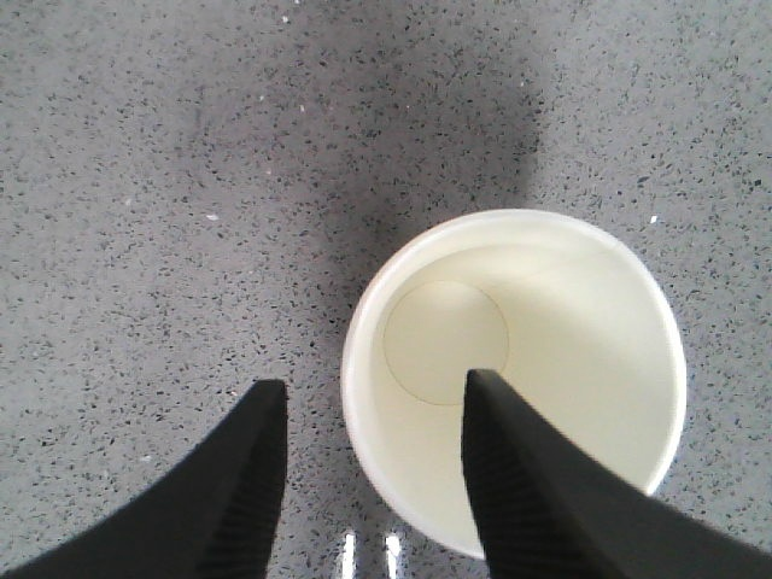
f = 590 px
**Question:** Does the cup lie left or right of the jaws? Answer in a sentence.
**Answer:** From the hand's current position, the cup is to the right.

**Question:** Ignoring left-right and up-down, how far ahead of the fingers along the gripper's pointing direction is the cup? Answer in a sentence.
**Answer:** Depth-wise, along the approach, the cup lies in front of the fingers by 9.3 cm.

